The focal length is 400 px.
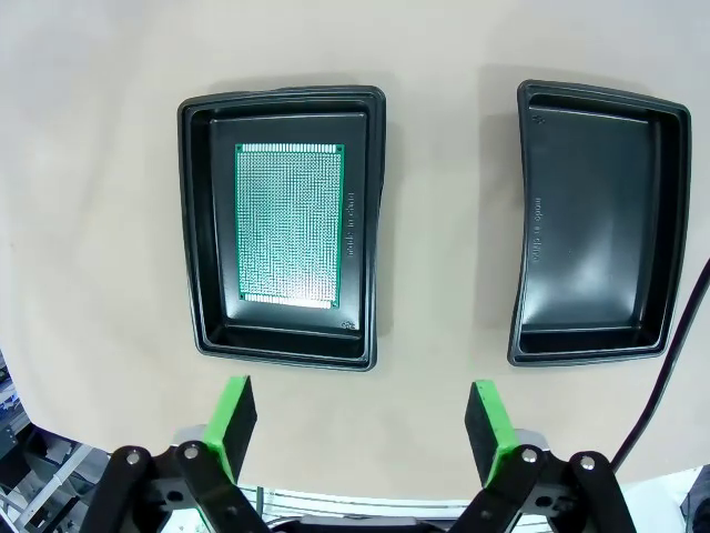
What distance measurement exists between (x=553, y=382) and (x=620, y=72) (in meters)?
0.25

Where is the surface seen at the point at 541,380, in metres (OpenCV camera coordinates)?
(0.154, 0.084, 0.294)

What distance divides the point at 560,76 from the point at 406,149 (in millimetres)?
124

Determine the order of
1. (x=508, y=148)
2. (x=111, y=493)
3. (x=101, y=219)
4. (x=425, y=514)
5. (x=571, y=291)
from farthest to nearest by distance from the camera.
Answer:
(x=425, y=514) → (x=101, y=219) → (x=571, y=291) → (x=508, y=148) → (x=111, y=493)

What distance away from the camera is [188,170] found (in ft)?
0.82

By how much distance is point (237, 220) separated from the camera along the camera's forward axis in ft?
0.94

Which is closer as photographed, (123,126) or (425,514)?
(123,126)

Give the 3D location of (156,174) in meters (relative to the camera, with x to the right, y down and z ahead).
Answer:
(-0.158, -0.082, 0.283)

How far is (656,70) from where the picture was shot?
8.12 inches

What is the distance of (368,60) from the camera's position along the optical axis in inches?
9.43

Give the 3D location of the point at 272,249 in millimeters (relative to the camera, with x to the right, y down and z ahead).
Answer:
(-61, -21, 289)

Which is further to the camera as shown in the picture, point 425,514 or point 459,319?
point 425,514

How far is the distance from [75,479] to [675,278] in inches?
94.47

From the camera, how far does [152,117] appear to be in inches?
10.57

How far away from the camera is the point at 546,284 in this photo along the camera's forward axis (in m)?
0.27

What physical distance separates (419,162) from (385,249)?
6.5 cm

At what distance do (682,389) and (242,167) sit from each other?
442 millimetres

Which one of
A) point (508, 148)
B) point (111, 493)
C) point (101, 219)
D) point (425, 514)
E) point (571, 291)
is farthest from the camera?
point (425, 514)

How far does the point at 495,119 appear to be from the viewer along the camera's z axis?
0.24 metres

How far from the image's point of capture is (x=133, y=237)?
302mm

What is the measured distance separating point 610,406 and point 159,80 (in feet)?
1.55

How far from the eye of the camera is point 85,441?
1.329 ft

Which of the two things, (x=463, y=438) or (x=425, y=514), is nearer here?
(x=463, y=438)
